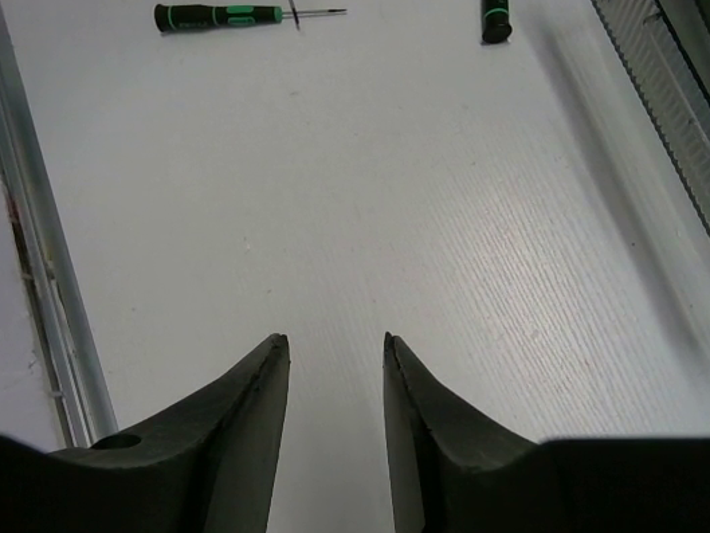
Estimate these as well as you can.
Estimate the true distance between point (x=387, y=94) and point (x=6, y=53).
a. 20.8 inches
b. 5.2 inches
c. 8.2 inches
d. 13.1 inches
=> d
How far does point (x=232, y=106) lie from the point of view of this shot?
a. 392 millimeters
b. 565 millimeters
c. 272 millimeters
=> a
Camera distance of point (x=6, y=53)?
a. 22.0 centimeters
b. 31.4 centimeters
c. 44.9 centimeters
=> c
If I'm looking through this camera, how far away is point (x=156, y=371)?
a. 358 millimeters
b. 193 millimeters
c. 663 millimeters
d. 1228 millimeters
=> a
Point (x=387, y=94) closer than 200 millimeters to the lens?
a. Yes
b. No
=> b
